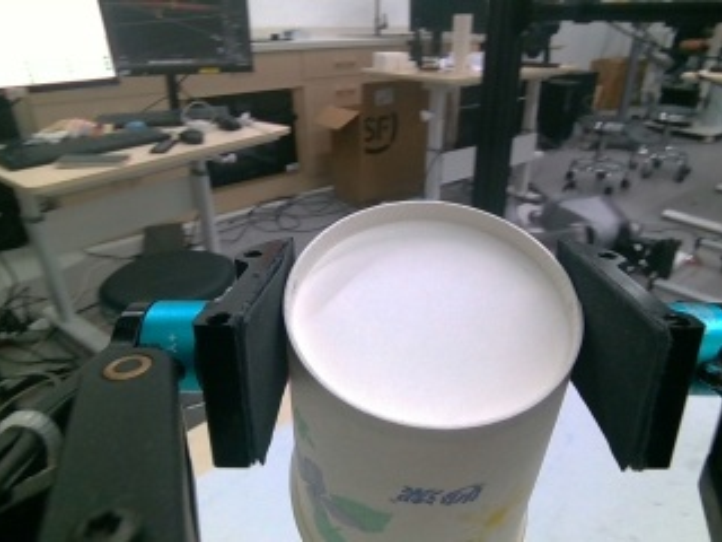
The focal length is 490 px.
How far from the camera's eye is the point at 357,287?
0.095 metres

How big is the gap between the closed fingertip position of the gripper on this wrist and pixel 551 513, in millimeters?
343

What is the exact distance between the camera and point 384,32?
324.3 cm

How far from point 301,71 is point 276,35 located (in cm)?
25.6

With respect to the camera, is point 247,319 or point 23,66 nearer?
point 247,319

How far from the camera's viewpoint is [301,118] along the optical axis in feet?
9.218

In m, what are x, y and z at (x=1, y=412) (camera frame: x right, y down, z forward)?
(-0.982, 0.386, 1.371)

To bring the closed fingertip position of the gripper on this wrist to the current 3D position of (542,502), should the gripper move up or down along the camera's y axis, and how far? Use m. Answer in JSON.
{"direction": "down", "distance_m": 0.176}

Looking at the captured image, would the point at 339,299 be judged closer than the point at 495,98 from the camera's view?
Yes

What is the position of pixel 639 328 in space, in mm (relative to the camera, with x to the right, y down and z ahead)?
(44, 9, 75)

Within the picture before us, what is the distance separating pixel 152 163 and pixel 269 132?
41.8 cm

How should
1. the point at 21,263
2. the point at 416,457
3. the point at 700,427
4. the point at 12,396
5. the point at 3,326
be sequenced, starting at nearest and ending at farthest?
1. the point at 416,457
2. the point at 700,427
3. the point at 12,396
4. the point at 3,326
5. the point at 21,263

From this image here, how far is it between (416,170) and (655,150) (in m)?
1.897

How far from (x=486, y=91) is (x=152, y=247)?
5.138 feet

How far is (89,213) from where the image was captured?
1669mm

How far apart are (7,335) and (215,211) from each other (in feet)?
3.990

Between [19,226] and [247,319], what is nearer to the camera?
[247,319]

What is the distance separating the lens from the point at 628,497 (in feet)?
1.252

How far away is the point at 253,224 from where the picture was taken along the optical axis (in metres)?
2.576

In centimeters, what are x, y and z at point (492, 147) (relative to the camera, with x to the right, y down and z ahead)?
(37.9, -35.3, 138.8)

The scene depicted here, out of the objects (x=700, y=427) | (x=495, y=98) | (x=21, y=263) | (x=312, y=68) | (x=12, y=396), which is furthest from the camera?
(x=312, y=68)

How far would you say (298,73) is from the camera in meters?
2.696

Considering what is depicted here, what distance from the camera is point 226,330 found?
0.074 m

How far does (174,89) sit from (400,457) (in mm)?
1967

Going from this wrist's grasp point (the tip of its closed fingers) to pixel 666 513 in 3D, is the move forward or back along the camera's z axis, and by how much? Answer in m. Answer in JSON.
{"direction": "forward", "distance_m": 0.256}

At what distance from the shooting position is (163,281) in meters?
1.165

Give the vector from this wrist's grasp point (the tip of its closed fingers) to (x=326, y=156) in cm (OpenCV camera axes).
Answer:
(-22.5, -70.2, 288.8)
